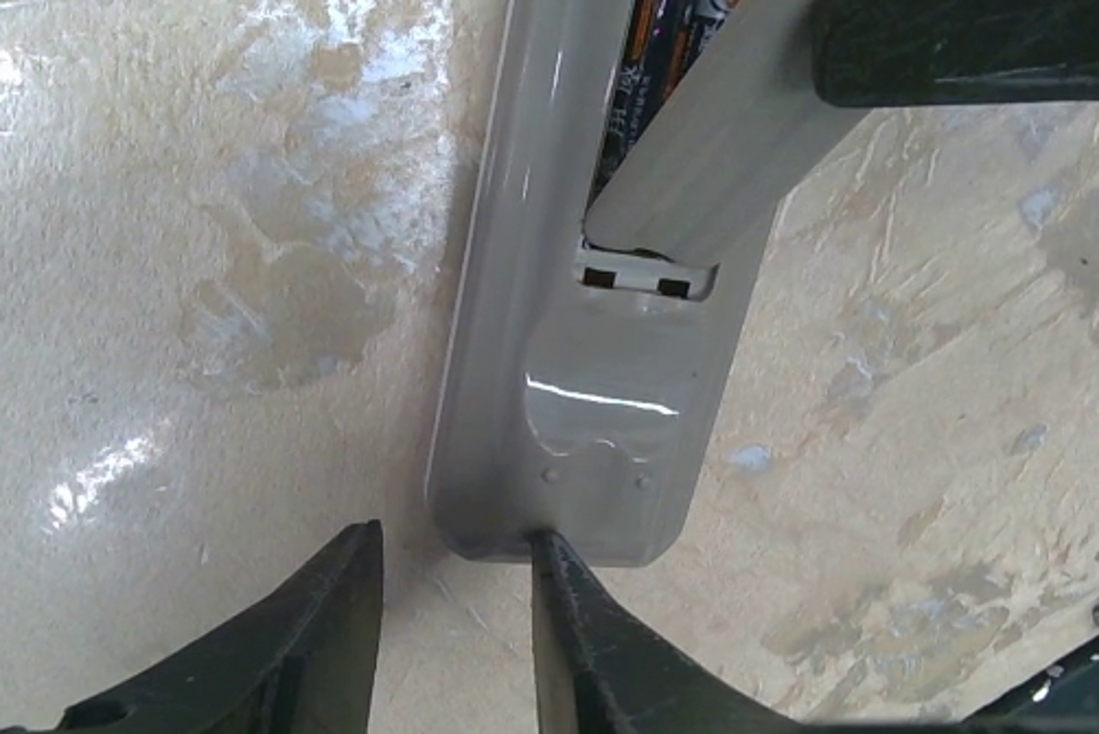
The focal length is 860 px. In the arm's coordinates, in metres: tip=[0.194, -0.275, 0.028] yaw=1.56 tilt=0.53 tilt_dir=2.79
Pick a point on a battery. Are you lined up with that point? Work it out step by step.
Battery: at (655, 44)
Going straight down, the gripper lands at: (453, 537)
Offset right in the picture ≈ 0.028 m
Offset up in the picture ≈ 0.080 m
Picture right, in the arm's axes = (cos(yaw), sin(yaw)) = (cos(1.56), sin(1.56)) = (0.011, 1.000)
Picture up, in the arm's axes = (-sin(yaw), cos(yaw)) = (-1.000, 0.011)
Move = offset right · picture right + offset up · picture up = 0.028 · (0.011, 1.000) + 0.080 · (-1.000, 0.011) = (-0.080, 0.029) m
New position = tip + move = (0.194, -0.275) + (-0.080, 0.029) = (0.114, -0.246) m
Distance to move = √((-0.080)² + 0.029²) = 0.085 m
Lined up (within 0.02 m)? 0.085 ≥ 0.02, so no
